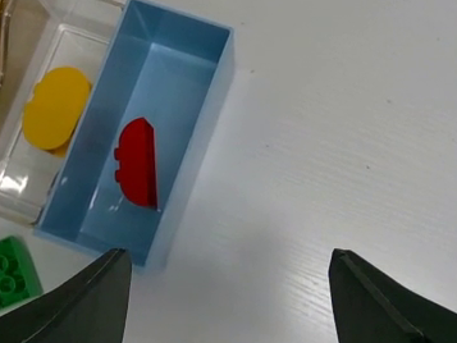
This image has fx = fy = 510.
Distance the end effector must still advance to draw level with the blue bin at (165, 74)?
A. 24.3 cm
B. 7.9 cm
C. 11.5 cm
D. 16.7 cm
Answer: A
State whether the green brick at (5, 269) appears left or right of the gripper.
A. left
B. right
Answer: A
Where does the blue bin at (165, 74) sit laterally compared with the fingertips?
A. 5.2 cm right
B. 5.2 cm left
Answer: B
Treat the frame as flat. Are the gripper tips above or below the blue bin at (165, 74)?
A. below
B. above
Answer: A
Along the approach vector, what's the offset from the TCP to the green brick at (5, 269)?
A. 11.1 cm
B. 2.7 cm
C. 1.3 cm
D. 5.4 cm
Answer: A
